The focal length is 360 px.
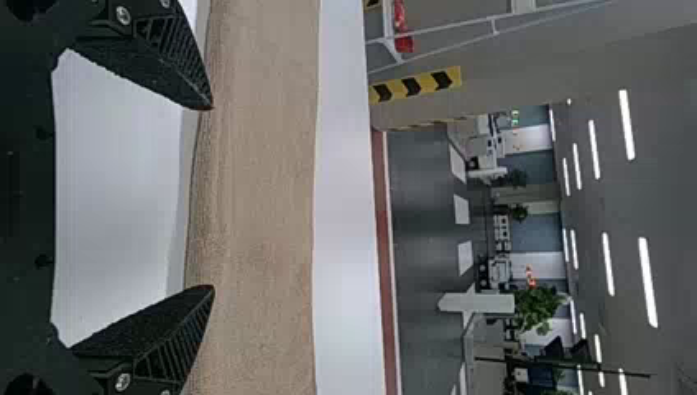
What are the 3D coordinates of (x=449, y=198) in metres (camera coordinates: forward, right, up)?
(6.070, 1.628, -0.039)

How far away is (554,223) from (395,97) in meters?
12.255

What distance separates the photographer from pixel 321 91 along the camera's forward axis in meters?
0.472

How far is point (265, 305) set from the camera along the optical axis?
0.320 metres

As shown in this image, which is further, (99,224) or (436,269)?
(436,269)

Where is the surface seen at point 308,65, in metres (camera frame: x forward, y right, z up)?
(0.422, -0.054, 0.155)

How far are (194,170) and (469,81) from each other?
6.914 feet

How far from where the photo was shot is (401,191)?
3641 mm

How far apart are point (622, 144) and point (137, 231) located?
7.049 m

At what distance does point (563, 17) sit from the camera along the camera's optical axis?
1.792 metres

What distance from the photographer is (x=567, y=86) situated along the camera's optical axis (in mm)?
2242

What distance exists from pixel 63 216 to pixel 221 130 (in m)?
0.124

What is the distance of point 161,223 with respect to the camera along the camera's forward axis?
0.807 ft

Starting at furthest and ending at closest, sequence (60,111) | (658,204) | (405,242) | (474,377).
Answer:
(474,377) > (658,204) > (405,242) > (60,111)

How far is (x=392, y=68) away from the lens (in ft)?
7.316

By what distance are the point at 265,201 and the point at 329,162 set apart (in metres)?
0.160

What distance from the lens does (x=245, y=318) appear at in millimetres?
295

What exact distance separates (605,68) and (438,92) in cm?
94.0

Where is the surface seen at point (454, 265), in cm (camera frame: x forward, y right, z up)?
(585.9, 165.5, -114.6)

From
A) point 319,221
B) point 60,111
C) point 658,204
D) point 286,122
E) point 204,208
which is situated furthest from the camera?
point 658,204

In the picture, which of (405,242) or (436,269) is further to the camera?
(436,269)

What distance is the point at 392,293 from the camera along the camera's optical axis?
3.006 m

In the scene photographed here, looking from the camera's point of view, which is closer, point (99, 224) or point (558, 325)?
point (99, 224)
